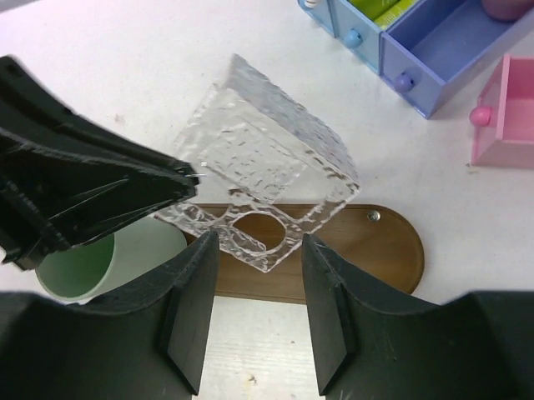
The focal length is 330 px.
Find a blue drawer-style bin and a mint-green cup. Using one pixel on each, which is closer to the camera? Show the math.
Blue drawer-style bin: pixel (434, 42), depth: about 35.0 cm
Mint-green cup: pixel (75, 271), depth: about 29.2 cm
Depths: 29.2 < 35.0
Closer: mint-green cup
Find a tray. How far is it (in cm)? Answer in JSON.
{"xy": [380, 250], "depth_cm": 31.1}
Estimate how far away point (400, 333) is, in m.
0.046
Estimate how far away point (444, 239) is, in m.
0.320
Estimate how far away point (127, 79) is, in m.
0.481
